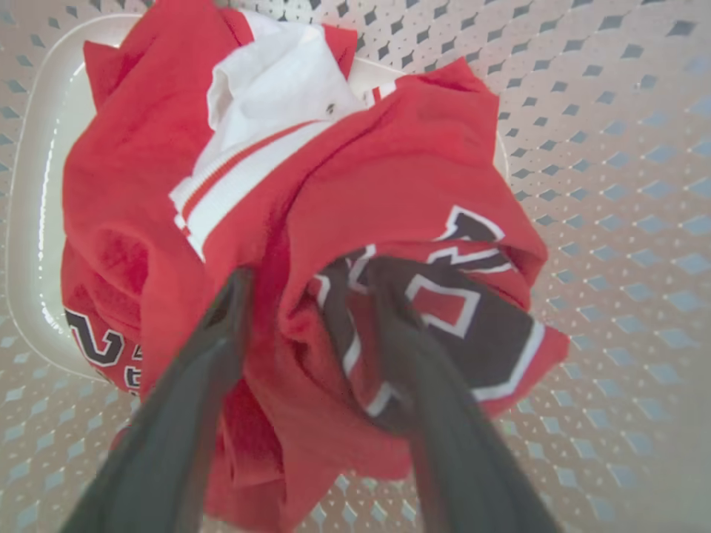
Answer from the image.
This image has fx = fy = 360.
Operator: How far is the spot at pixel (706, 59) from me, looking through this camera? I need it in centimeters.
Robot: Depth: 11.9 centimeters.
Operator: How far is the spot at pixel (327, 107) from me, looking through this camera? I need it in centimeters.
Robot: Depth: 16.8 centimeters.
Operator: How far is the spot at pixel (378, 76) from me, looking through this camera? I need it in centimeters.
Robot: Depth: 19.2 centimeters.
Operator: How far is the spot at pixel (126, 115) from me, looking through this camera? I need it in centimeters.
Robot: Depth: 15.3 centimeters.
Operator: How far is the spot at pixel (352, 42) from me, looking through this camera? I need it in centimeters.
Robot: Depth: 17.1 centimeters.
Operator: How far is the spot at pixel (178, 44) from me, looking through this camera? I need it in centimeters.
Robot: Depth: 16.1 centimeters.
